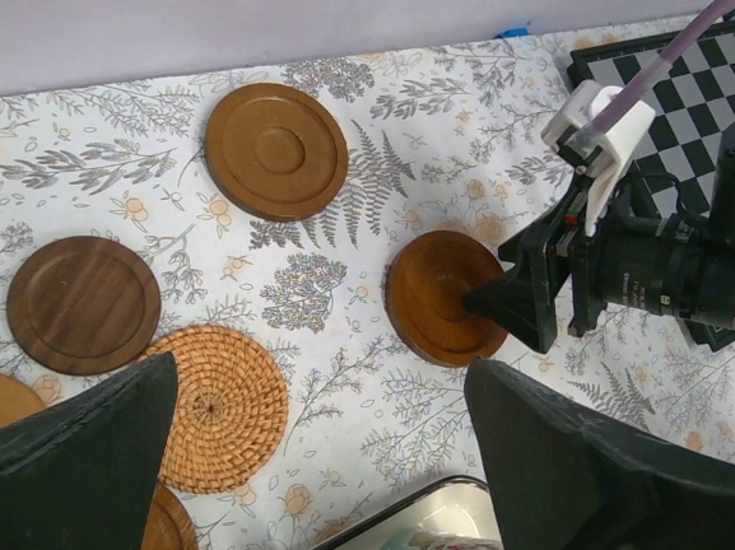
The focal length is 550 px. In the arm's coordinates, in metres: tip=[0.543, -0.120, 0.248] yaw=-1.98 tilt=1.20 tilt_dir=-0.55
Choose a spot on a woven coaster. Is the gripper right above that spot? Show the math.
Woven coaster: pixel (228, 424)
Spot straight below the gripper: (211, 430)
Offset right in the picture ≈ 0.010 m
Offset up in the picture ≈ 0.003 m
Picture right, in the arm's axes = (cos(yaw), sin(yaw)) = (cos(-1.98), sin(-1.98)) = (-0.398, -0.917)
Picture up, in the arm's axes = (-sin(yaw), cos(yaw)) = (0.917, -0.398)
Move = offset right · picture right + offset up · picture up = 0.010 · (-0.398, -0.917) + 0.003 · (0.917, -0.398) = (-0.001, -0.010) m
Target = tip + move = (0.543, -0.120) + (-0.001, -0.010) = (0.542, -0.130) m
Distance to move = √((-0.001)² + (-0.010)²) = 0.010 m
Lined up (within 0.02 m)? 0.010 < 0.02, so yes
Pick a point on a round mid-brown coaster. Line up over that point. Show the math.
Round mid-brown coaster: pixel (274, 138)
Spot straight below the gripper: (211, 430)
Offset right in the picture ≈ 0.031 m
Offset up in the picture ≈ 0.216 m
Picture right, in the arm's axes = (cos(yaw), sin(yaw)) = (cos(-1.98), sin(-1.98)) = (-0.398, -0.917)
Picture up, in the arm's axes = (-sin(yaw), cos(yaw)) = (0.917, -0.398)
Move = offset right · picture right + offset up · picture up = 0.031 · (-0.398, -0.917) + 0.216 · (0.917, -0.398) = (0.186, -0.114) m
Target = tip + move = (0.543, -0.120) + (0.186, -0.114) = (0.729, -0.234) m
Distance to move = √(0.186² + (-0.114)²) = 0.218 m
Lined up before the move (within 0.02 m)? 0.218 ≥ 0.02, so no
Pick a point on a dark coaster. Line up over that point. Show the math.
Dark coaster: pixel (442, 265)
Spot straight below the gripper: (211, 430)
Offset right in the picture ≈ 0.172 m
Offset up in the picture ≈ 0.133 m
Picture right, in the arm's axes = (cos(yaw), sin(yaw)) = (cos(-1.98), sin(-1.98)) = (-0.398, -0.917)
Picture up, in the arm's axes = (-sin(yaw), cos(yaw)) = (0.917, -0.398)
Move = offset right · picture right + offset up · picture up = 0.172 · (-0.398, -0.917) + 0.133 · (0.917, -0.398) = (0.054, -0.211) m
Target = tip + move = (0.543, -0.120) + (0.054, -0.211) = (0.597, -0.331) m
Distance to move = √(0.054² + (-0.211)²) = 0.218 m
Lined up before the move (within 0.02 m)? 0.218 ≥ 0.02, so no
